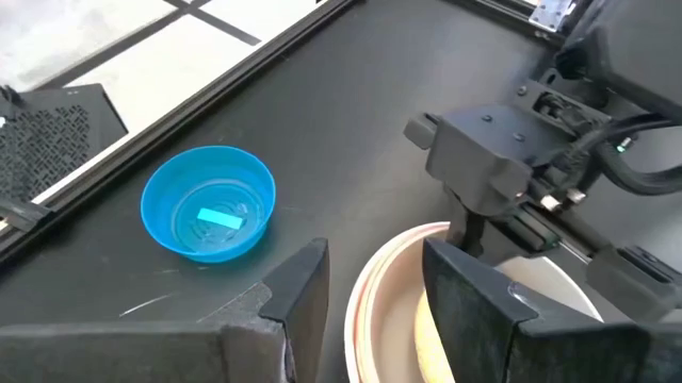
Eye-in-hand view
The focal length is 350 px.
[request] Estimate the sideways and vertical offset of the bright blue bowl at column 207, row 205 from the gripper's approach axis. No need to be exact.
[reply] left: 16 cm / down: 8 cm
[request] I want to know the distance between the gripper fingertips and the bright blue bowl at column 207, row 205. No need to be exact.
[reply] 31 cm
